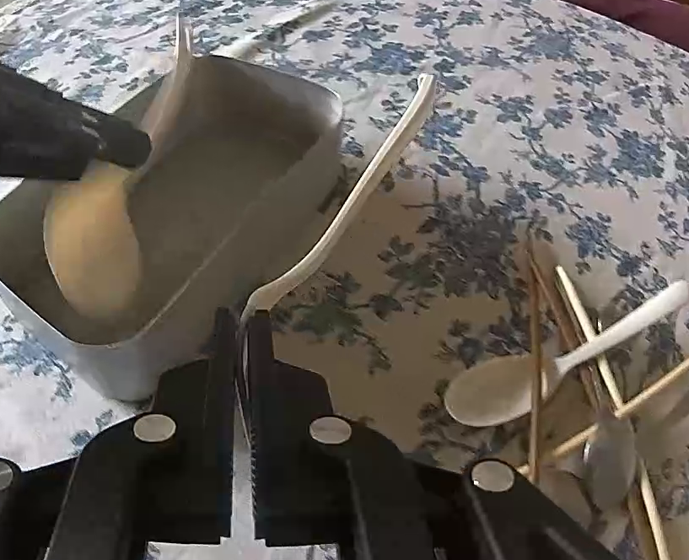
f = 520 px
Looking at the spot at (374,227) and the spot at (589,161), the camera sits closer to the spot at (374,227).
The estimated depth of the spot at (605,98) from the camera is 420 mm.
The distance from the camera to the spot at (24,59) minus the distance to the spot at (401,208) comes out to 95 mm.
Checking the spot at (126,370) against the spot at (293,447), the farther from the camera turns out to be the spot at (126,370).
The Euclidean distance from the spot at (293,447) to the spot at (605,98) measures 461 mm.
